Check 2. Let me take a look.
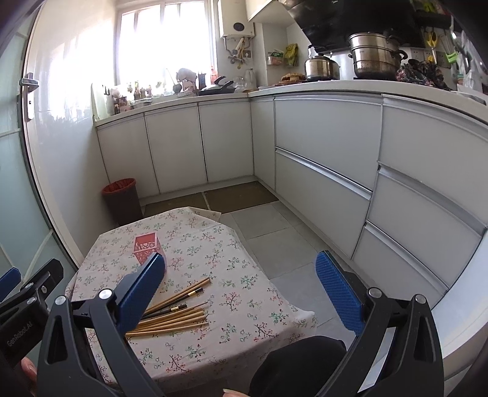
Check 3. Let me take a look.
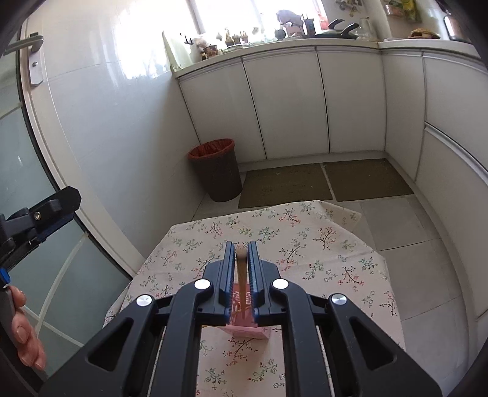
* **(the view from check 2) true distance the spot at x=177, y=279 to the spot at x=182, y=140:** 1.09 meters
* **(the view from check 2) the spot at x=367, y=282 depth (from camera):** 0.59 meters
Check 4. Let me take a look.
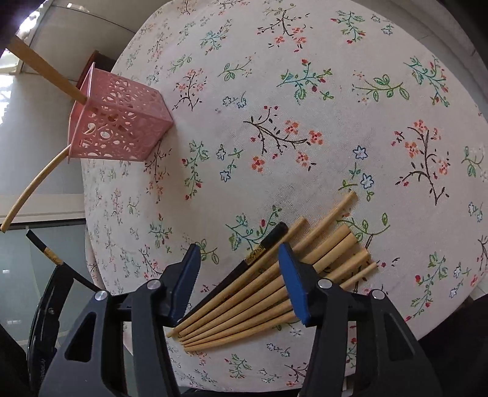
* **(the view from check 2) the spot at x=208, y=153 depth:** 1.42 meters
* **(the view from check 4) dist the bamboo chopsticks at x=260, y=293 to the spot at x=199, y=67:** 0.23 meters
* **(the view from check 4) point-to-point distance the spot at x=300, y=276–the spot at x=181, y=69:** 0.24 meters
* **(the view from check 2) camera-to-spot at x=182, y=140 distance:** 1.30 meters
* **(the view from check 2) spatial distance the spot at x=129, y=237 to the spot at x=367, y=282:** 0.98 meters
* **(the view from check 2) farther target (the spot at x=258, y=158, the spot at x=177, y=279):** the spot at x=258, y=158
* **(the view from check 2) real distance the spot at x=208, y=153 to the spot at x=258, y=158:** 0.39 meters
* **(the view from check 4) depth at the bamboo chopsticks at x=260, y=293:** 0.13 meters
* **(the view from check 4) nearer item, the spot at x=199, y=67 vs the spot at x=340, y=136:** the spot at x=340, y=136
